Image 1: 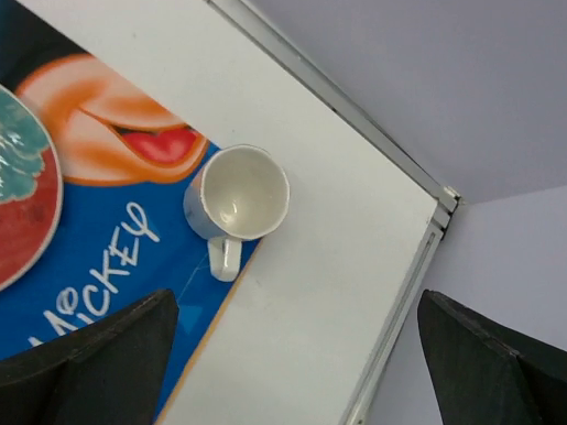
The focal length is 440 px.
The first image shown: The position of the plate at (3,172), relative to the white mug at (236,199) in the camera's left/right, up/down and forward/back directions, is 7.8 in left, 0.7 in up and 3.0 in back.
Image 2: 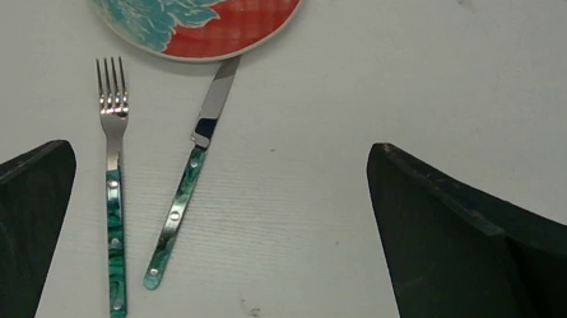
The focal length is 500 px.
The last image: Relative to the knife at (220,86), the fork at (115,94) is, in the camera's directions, 3.7 in left, 0.3 in down and 0.3 in back.
